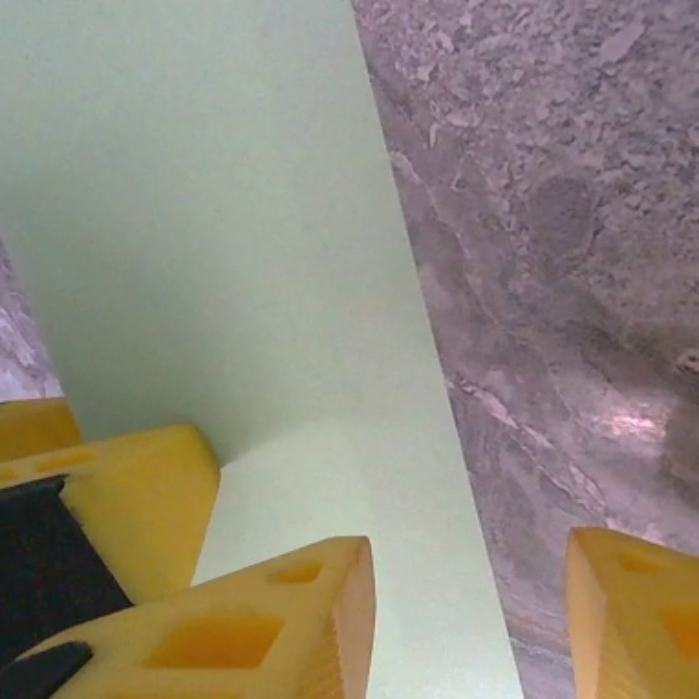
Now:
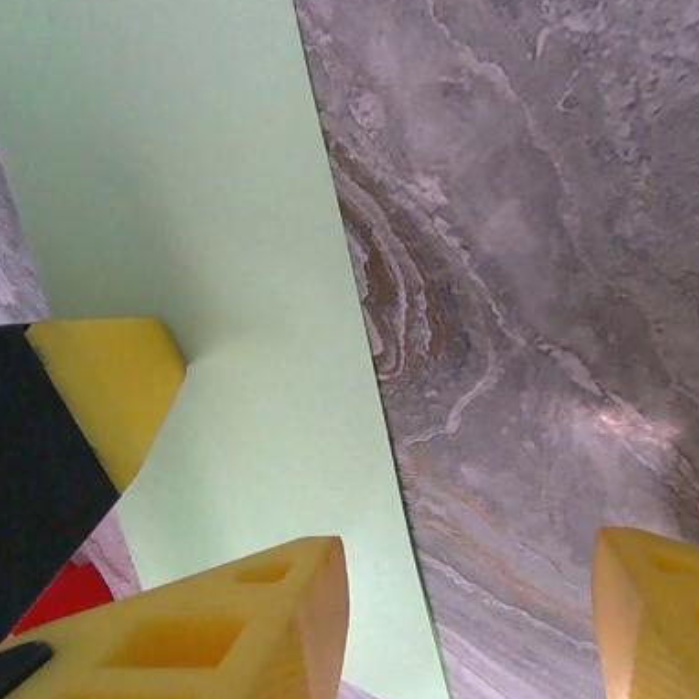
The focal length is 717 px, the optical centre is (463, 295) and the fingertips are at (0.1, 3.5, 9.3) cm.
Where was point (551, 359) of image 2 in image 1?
[475, 398]
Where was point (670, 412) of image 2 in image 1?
[573, 441]
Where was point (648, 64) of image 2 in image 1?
[515, 152]
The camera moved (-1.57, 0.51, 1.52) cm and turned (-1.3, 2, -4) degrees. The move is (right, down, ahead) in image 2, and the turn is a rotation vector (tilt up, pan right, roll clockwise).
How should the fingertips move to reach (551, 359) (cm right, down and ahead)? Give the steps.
Match in image 1: (475, 398)
Lens distortion: small
Corrected for the turn = (475, 398) rotated by (1.3, -2, 4) degrees = (443, 381)
Parallax in x = 443 - 551 = -108 px
Pixels from centre = 443 - 463 = -20 px
Depth = (focal length · move right - pixels from centre · move ahead) / parallax = (717 · (-1.57) - (-20) · 1.52) / (-108) = (-1125.69 - (-30.4)) / (-108) = -1095.29 / (-108) = 10.1 cm
Right of the camera = (x - centre x) · depth / focal length = (551 - 463) · 10.1 / 717 = 1.2 cm
Down from the camera = (y - centre y) · depth / focal length = (359 - 295) · 10.1 / 717 = 0.9 cm
Offset = (right, down, depth) - fingertips = (1.2, 0.9, 10.1) - (0.1, 3.5, 9.3) = (1.1, -2.6, 0.8) cm
If I closed now, would that point be between the fingertips? no
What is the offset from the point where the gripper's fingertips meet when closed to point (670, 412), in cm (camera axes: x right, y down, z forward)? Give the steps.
Match in image 1: (573, 441)
Lens distortion: small
Corrected for the turn = (573, 441) rotated by (1.3, -2, 4) degrees = (537, 430)
Parallax in x = 537 - 670 = -133 px
Pixels from centre = 537 - 463 = 74 px
Depth = (focal length · move right - pixels from centre · move ahead) / parallax = (717 · (-1.57) - 74 · 1.52) / (-133) = (-1125.69 - 112.48) / (-133) = -1238.17 / (-133) = 9.3 cm
Right of the camera = (x - centre x) · depth / focal length = (670 - 463) · 9.3 / 717 = 2.7 cm
Down from the camera = (y - centre y) · depth / focal length = (412 - 295) · 9.3 / 717 = 1.5 cm
Offset = (right, down, depth) - fingertips = (2.7, 1.5, 9.3) - (0.1, 3.5, 9.3) = (2.6, -2.0, 0.0) cm
If I closed now, would that point be between the fingertips? maybe
